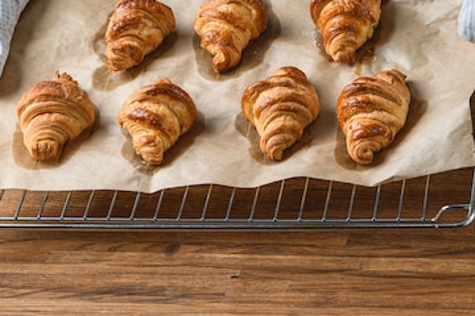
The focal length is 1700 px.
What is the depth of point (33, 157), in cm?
142.1
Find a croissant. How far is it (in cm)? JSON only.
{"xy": [280, 109], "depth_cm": 139.0}
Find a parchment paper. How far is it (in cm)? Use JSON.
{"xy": [218, 96], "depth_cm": 148.9}
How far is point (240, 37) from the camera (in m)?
1.506
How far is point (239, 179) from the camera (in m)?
1.383
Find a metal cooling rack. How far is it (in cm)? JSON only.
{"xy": [223, 200], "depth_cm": 140.2}
